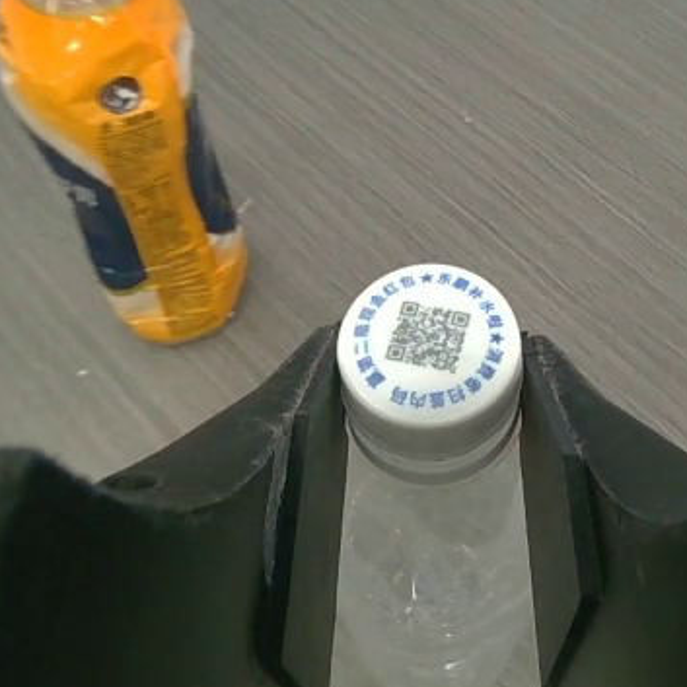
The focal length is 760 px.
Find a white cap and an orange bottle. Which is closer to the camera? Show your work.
White cap: pixel (431, 361), depth ≈ 11.6 cm
Orange bottle: pixel (92, 39), depth ≈ 22.1 cm
Compare the depths: 11.6 < 22.1
Answer: white cap
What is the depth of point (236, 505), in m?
0.07
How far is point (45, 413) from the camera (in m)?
0.34
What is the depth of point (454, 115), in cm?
46.7
